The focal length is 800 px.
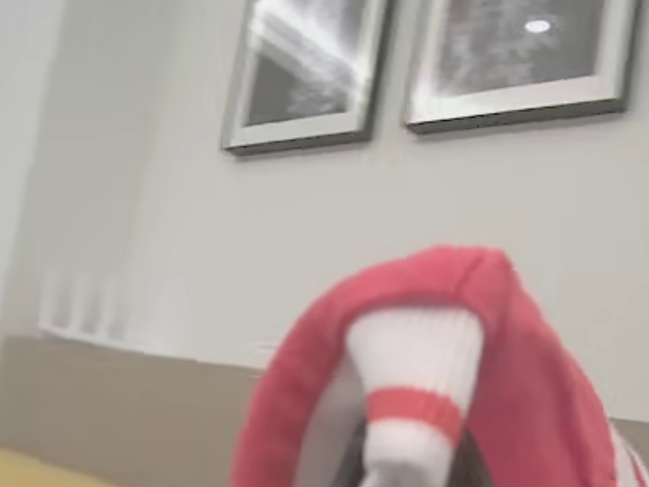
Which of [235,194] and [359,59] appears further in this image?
[235,194]

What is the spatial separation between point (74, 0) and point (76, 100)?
22.4 centimetres

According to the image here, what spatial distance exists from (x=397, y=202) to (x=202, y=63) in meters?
0.768

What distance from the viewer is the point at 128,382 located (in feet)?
4.634

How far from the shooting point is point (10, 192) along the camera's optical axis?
1902 mm

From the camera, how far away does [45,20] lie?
2004 millimetres

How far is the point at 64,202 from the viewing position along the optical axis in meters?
1.911

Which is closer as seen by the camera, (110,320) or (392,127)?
(392,127)

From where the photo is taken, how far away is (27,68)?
6.576 feet

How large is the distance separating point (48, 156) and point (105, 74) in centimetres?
25.3

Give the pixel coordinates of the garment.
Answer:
[438,402]

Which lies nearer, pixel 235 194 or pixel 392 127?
pixel 392 127

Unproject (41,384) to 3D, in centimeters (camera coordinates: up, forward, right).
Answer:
(-28.1, 161.0, -55.6)

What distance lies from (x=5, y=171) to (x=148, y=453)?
910 mm

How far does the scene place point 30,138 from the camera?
1.900 metres

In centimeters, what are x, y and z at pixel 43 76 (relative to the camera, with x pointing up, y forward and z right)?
(36.5, 193.2, -62.4)

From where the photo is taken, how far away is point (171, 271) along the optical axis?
1.867m

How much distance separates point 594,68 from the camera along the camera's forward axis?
1.226 metres
